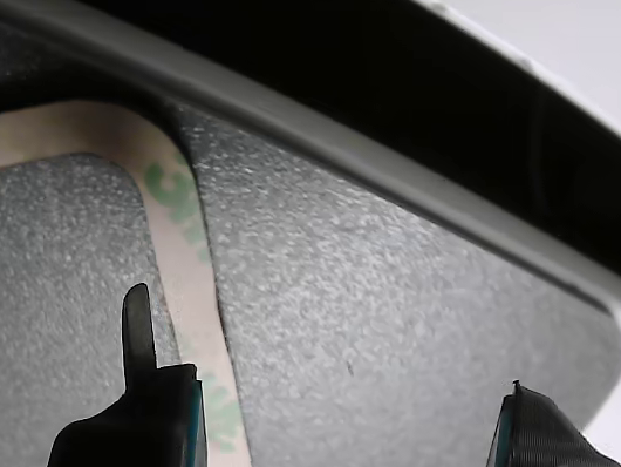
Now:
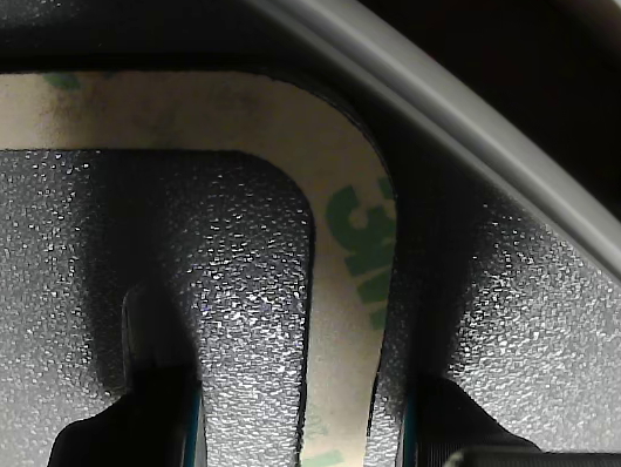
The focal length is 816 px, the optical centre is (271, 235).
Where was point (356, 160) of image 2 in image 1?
[155, 142]
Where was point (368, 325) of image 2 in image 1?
[198, 261]
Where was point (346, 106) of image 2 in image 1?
[141, 108]
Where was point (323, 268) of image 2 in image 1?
[154, 223]
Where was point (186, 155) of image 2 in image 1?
[49, 163]
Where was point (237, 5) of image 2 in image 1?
[60, 58]
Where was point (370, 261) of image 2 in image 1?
[185, 212]
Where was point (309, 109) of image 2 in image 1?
[116, 115]
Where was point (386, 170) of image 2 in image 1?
[176, 145]
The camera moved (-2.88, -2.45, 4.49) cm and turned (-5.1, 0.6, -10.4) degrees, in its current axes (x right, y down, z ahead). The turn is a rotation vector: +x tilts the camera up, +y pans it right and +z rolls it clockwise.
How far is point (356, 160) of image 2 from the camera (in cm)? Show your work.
In image 1: (155, 142)
Lens distortion: small
With the camera's turn undone = (155, 142) rotated by (5.1, -0.6, 10.4) degrees = (170, 47)
Parallax in x = 170 − 356 = -186 px
Pixels from centre = 170 − 271 = -101 px
Depth = (focal length × move right − pixels from centre × move ahead) / parallax = (816 × (-2.88) − (-101) × 4.49) / (-186) = (-2350.08 − (-453.49)) / (-186) = -1896.59 / (-186) = 10.2 cm
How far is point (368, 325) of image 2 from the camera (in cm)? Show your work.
In image 1: (198, 261)
Lens distortion: small
With the camera's turn undone = (198, 261) rotated by (5.1, -0.6, 10.4) degrees = (192, 174)
Parallax in x = 192 − 368 = -176 px
Pixels from centre = 192 − 271 = -79 px
Depth = (focal length × move right − pixels from centre × move ahead) / parallax = (816 × (-2.88) − (-79) × 4.49) / (-176) = (-2350.08 − (-354.71)) / (-176) = -1995.37 / (-176) = 11.3 cm
